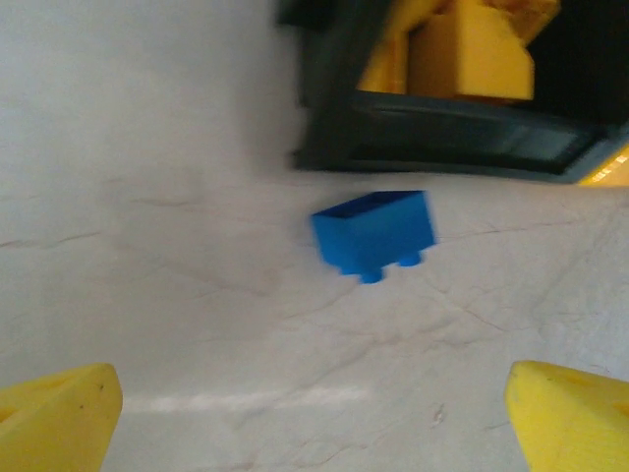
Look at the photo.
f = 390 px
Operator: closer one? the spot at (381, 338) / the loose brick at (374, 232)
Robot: the loose brick at (374, 232)
